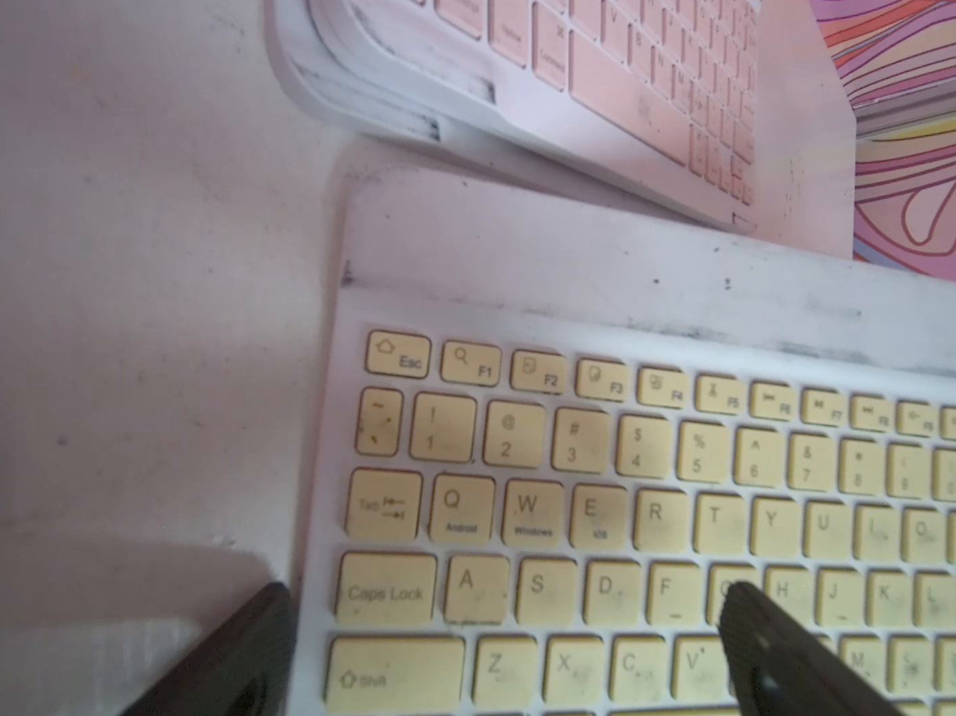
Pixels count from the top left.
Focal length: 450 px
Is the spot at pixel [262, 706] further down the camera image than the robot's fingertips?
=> yes
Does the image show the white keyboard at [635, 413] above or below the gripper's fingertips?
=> above
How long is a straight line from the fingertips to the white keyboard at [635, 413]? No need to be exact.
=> 5 cm
